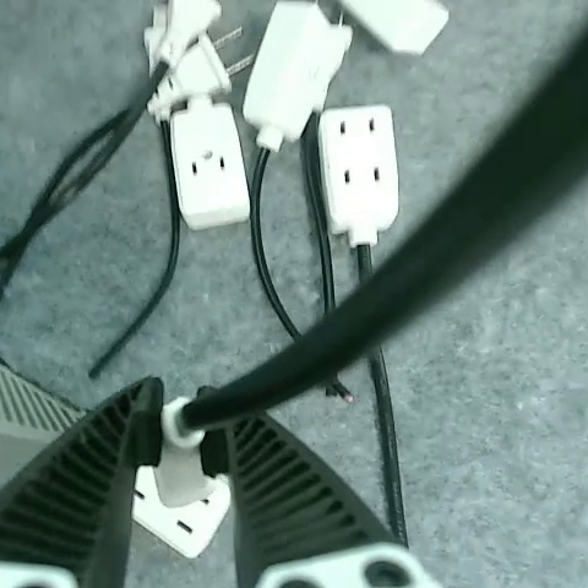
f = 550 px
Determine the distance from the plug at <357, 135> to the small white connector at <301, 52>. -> roughly 4.1 cm
